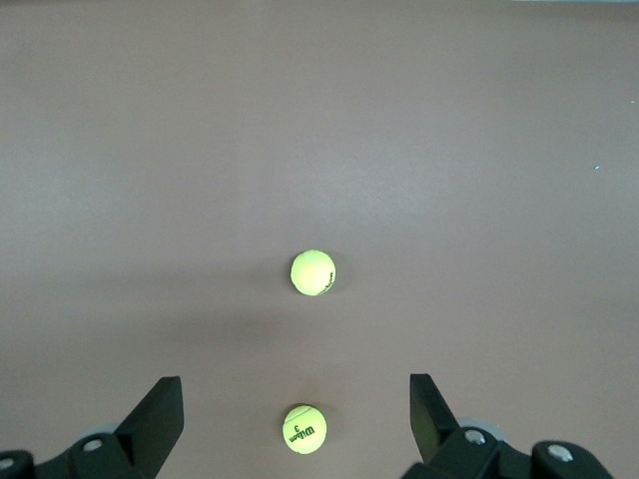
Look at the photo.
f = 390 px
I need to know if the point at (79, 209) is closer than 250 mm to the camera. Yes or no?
no
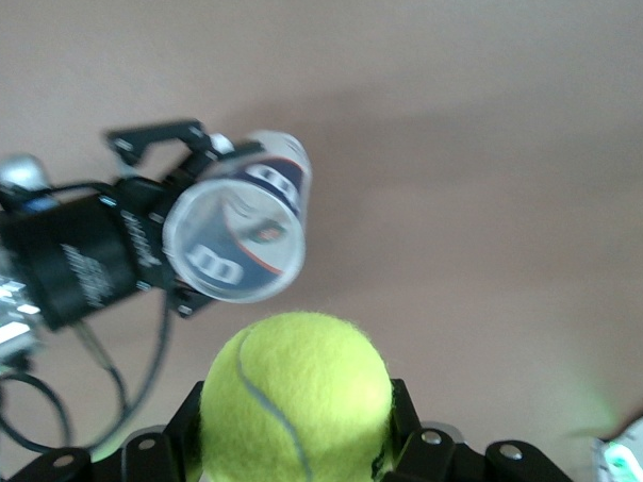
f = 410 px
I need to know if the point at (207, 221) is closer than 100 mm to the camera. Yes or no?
no
